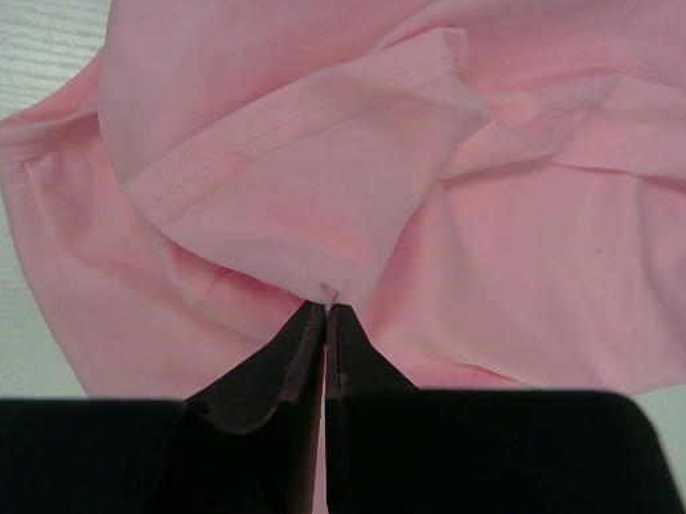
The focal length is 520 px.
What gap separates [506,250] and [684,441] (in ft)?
0.575

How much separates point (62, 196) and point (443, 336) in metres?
0.180

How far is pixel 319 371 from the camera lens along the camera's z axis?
0.092 m

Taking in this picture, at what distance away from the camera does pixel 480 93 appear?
255mm

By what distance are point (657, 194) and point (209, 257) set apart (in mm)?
252

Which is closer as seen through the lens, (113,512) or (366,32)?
(113,512)

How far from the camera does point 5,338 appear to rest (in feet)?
0.693

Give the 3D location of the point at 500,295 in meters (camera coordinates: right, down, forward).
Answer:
(0.082, 0.020, 0.269)

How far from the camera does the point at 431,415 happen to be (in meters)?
0.034

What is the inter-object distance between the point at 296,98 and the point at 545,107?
0.131 metres

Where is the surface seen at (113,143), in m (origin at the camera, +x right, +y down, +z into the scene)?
(-0.091, -0.045, 0.204)

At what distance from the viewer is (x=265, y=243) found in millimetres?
190

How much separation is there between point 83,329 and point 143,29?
0.409ft

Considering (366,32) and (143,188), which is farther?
(366,32)

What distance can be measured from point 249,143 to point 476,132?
10.6 centimetres

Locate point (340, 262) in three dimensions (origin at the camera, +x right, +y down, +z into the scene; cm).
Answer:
(-0.1, 0.2, 19.2)

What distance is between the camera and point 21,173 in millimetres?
204

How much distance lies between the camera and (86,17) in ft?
0.706

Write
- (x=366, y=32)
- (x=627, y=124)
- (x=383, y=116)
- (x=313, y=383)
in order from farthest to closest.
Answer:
1. (x=627, y=124)
2. (x=366, y=32)
3. (x=383, y=116)
4. (x=313, y=383)

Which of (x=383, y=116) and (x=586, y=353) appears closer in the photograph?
(x=383, y=116)

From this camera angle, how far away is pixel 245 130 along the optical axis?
201 millimetres

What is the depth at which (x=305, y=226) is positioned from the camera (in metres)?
0.194

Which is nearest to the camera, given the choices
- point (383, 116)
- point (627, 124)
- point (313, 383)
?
point (313, 383)
